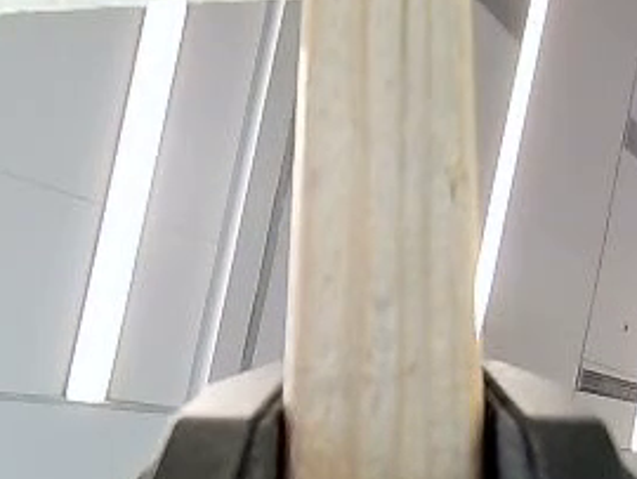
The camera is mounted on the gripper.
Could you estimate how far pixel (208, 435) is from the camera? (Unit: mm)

72

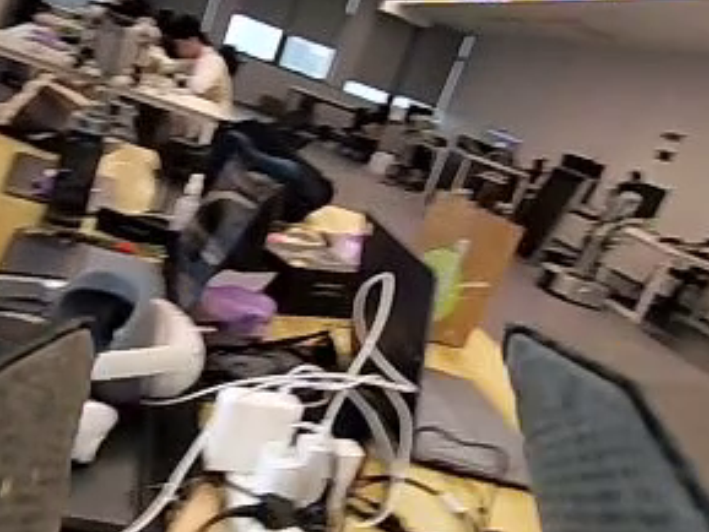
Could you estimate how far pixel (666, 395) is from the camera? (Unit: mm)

71

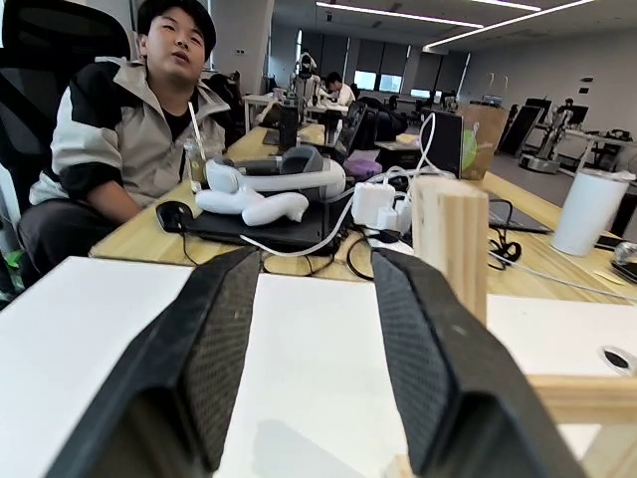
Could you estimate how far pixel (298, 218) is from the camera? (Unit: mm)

595

